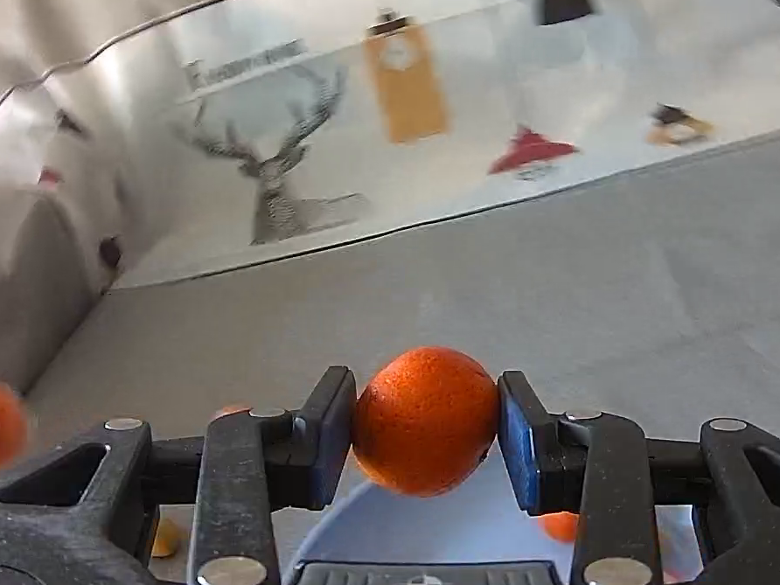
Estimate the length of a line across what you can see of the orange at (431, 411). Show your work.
Physical size: about 3.2 cm
Endpoints: (383, 486), (467, 356)
Apparent size = sqrt((467 - 383)^2 + (486 - 356)^2) = 155 px
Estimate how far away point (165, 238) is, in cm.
66.4
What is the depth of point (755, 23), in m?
0.56
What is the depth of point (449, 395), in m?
0.12
